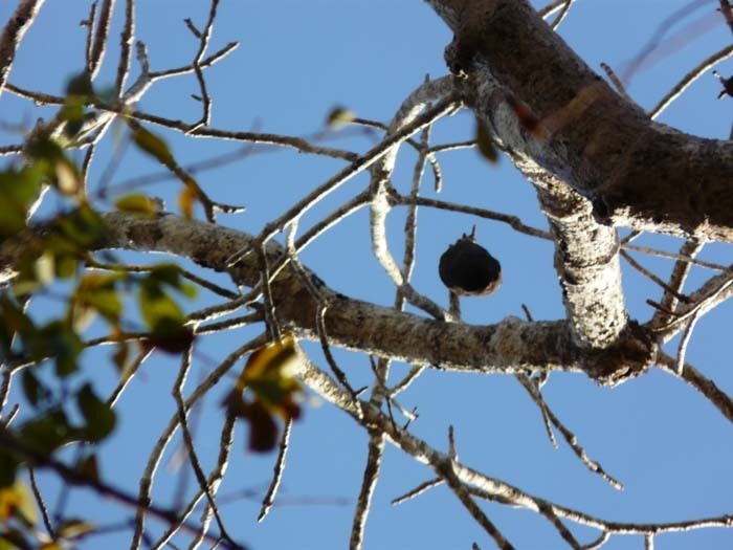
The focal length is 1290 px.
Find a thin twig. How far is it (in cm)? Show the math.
Location: (276, 471)
Opposite edges: (261, 521), (290, 419)
Span in pixels = √((290 − 261)² + (521 − 419)²) = 106 px
Actual span ≈ 10.9 cm
Distance = focal length × actual span / span in pixels = 1290 × 10.9 / 106 = 132.7 cm
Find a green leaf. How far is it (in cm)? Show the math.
Location: (95, 415)
Opposite edges: (85, 385), (104, 438)
Span in pixels = √((104 − 85)² + (438 − 385)²) = 56 px
Actual span ≈ 3.5 cm
Distance = focal length × actual span / span in pixels = 1290 × 3.5 / 56 = 80.6 cm
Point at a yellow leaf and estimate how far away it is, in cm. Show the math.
Location: (271, 360)
Opposite edges: (238, 386), (296, 345)
Span in pixels = √((296 − 238)² + (386 − 345)²) = 71 px
Actual span ≈ 4.8 cm
Distance = focal length × actual span / span in pixels = 1290 × 4.8 / 71 = 87.2 cm
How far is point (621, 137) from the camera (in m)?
0.969
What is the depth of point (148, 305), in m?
0.828
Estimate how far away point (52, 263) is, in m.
0.812
